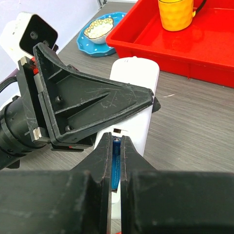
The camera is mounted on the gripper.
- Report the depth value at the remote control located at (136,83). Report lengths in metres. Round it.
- 0.16m or so.
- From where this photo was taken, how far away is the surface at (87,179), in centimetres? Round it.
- Around 4cm.
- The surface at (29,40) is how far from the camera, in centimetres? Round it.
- Close to 21cm.
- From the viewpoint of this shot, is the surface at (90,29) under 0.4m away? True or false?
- False
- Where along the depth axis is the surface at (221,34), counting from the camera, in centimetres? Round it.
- 47cm or so.
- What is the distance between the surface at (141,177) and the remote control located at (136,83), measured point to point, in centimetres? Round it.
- I get 13cm.
